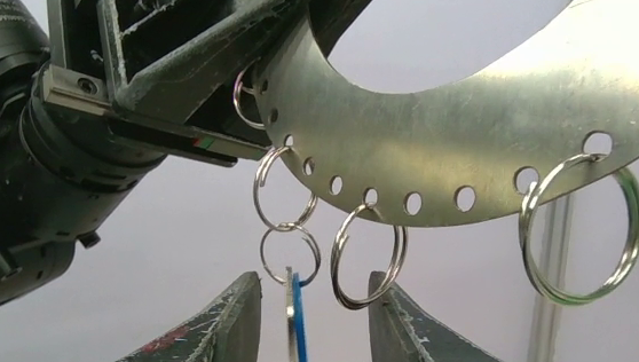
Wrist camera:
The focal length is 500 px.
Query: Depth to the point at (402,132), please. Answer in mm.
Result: 102 mm.
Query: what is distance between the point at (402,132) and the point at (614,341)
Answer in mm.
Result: 843 mm.
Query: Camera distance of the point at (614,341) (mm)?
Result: 760 mm.
